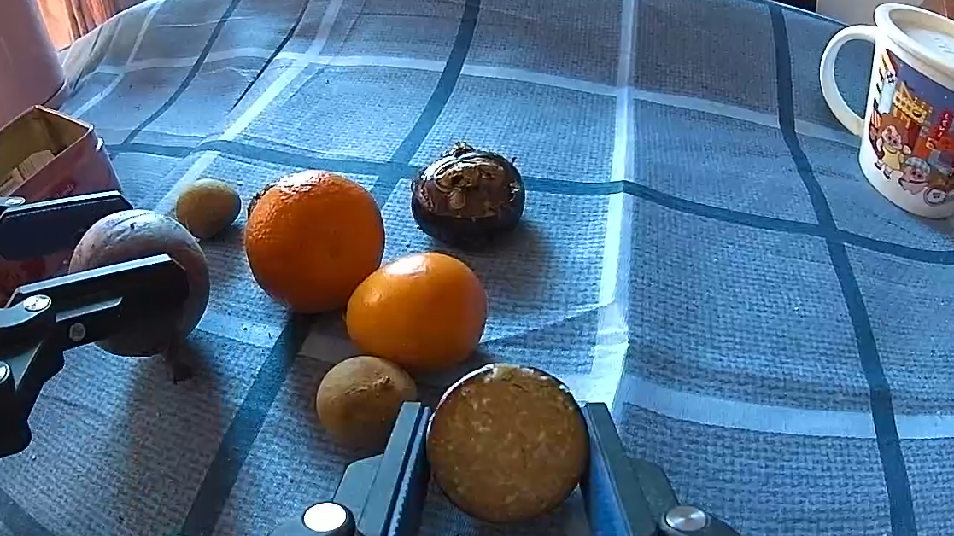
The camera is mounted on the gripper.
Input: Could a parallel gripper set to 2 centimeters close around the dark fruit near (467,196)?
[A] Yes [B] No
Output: B
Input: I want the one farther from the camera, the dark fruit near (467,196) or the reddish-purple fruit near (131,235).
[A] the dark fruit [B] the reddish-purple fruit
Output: A
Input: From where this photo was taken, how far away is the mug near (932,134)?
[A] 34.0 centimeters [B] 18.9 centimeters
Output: B
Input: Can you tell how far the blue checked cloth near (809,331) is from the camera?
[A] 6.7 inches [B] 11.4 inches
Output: A
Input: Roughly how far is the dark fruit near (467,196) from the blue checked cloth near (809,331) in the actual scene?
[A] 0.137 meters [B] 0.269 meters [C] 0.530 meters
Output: A
